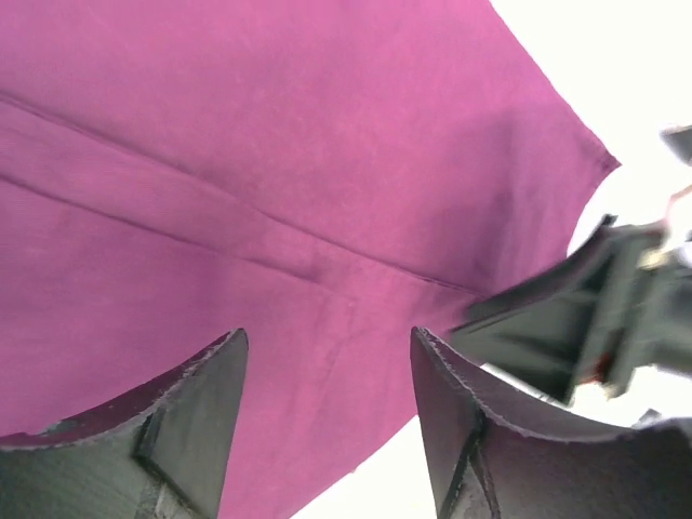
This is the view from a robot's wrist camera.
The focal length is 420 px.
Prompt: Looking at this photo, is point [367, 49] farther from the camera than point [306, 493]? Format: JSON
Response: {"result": false}

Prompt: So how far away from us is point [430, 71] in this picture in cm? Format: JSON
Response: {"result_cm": 24.8}

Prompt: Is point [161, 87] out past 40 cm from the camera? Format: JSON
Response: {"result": false}

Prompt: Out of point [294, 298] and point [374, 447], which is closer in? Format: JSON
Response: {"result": "point [294, 298]"}

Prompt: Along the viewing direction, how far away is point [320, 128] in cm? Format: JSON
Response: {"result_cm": 21.9}

